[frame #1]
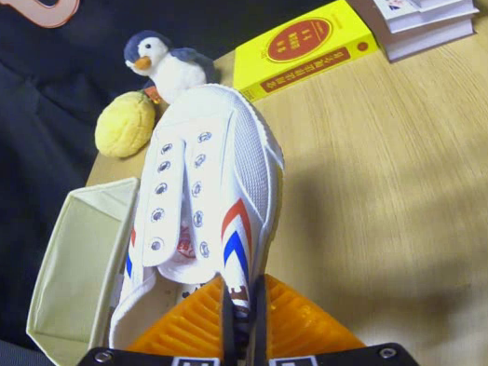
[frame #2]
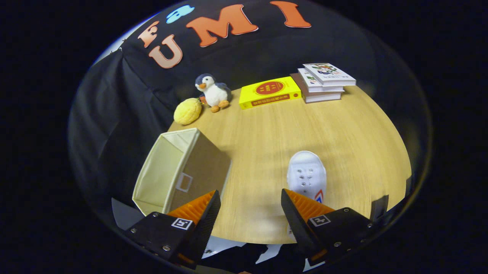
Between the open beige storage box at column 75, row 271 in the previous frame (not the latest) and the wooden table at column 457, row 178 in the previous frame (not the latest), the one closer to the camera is the wooden table.
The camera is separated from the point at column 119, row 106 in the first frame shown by 65 cm.
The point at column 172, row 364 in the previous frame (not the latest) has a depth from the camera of 7 cm.
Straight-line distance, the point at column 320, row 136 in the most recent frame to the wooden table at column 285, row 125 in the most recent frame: 12 cm.
